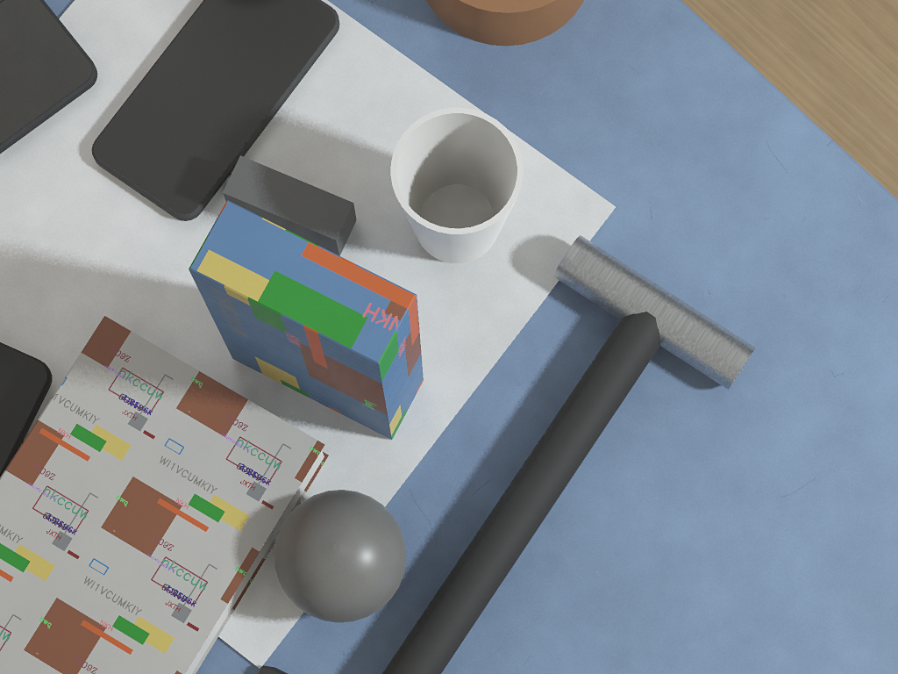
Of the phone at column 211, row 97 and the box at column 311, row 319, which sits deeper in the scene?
The phone
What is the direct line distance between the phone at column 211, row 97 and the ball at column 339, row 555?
27.5cm
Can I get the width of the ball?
6.6cm
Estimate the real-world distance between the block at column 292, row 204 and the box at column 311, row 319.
18.4cm
